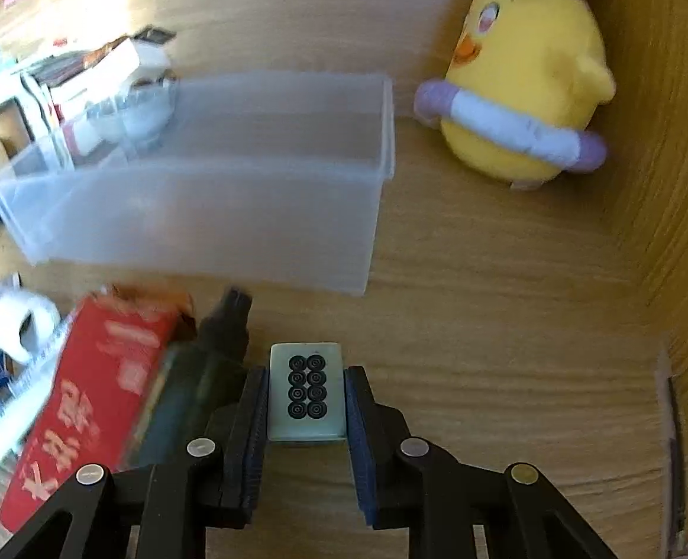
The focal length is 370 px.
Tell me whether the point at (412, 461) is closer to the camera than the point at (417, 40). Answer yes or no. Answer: yes
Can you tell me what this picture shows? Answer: A black gripper holds a mahjong tile with eight circles above a wooden surface, with a clear plastic bin, a red box, a dark bottle and a yellow plush toy around it.
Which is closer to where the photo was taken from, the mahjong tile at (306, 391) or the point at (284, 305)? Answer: mahjong tile at (306, 391)
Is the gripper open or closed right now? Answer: Closed around a small tile
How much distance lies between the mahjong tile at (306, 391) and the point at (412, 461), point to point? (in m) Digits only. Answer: 0.048
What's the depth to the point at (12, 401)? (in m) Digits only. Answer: 0.109
